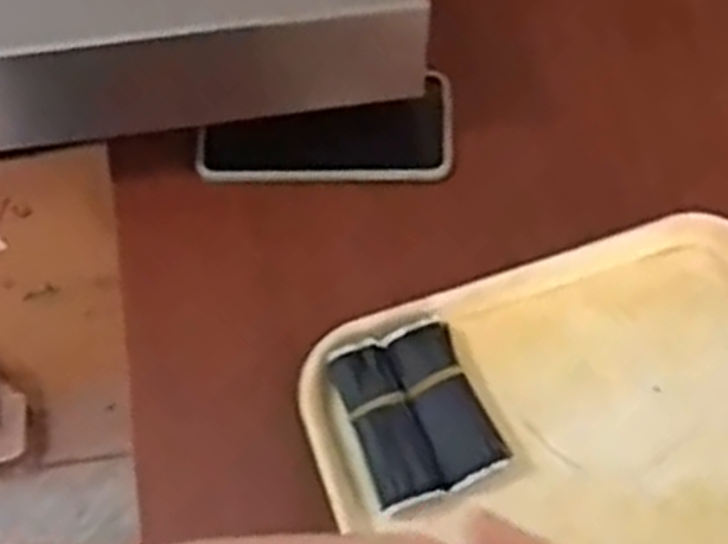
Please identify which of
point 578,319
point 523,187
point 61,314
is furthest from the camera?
point 61,314

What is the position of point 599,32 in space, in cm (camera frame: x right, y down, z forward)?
(17.5, -17.8, 82.5)

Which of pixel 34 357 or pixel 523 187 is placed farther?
pixel 34 357

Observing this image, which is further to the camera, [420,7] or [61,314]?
[61,314]

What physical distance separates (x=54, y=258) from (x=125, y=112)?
46.7cm

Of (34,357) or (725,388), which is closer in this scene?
(725,388)

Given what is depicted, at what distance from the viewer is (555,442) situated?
2.219ft

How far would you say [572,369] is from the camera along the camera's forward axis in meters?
0.692

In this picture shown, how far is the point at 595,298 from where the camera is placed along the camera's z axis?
702mm

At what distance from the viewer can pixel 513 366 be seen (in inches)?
27.17

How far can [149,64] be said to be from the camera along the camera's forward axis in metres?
0.640

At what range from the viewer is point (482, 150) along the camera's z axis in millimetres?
791

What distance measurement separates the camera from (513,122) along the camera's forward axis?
0.807m

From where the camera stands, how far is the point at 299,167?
738 millimetres

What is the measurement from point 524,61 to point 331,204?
0.623ft

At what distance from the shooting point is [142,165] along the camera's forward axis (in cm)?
73.2

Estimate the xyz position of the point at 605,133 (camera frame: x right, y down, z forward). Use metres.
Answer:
(0.177, -0.101, 0.814)

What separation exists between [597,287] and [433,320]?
0.109 meters

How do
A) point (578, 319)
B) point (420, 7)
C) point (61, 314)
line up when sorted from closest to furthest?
1. point (420, 7)
2. point (578, 319)
3. point (61, 314)

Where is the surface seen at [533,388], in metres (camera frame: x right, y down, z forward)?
(0.104, 0.071, 0.687)

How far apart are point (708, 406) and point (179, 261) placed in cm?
35.0

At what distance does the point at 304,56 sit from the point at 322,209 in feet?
0.439

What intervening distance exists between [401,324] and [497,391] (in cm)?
7.1
